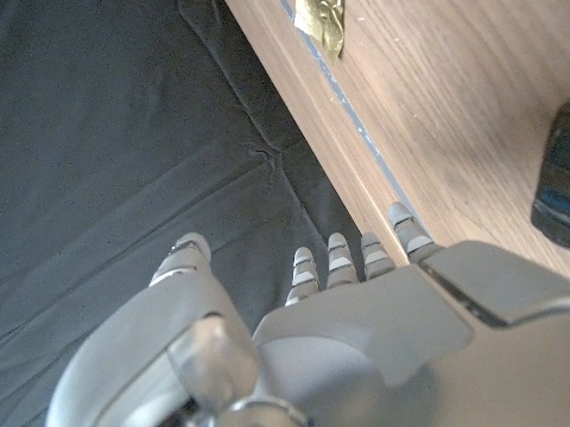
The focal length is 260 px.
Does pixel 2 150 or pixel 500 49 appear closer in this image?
pixel 500 49

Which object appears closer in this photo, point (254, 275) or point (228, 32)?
point (254, 275)

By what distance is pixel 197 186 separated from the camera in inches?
23.28

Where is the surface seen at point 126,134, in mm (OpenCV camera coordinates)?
(-351, -161, 616)

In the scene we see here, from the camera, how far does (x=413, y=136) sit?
0.22 meters

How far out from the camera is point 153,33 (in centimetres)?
65.0

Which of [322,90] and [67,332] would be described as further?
[67,332]

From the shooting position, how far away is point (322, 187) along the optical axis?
1.960 feet

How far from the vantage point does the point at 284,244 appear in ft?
1.90

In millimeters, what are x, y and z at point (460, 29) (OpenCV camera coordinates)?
(93, -90, 137)

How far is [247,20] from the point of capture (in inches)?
21.20

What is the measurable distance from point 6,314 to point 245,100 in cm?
65.2

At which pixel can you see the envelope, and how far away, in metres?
[321, 21], 0.263 metres

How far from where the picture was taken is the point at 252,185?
1.949 ft

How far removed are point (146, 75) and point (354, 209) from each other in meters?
0.55

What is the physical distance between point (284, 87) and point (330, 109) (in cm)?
20.2

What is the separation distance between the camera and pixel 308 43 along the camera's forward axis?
322 mm

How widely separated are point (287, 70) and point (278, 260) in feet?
1.11
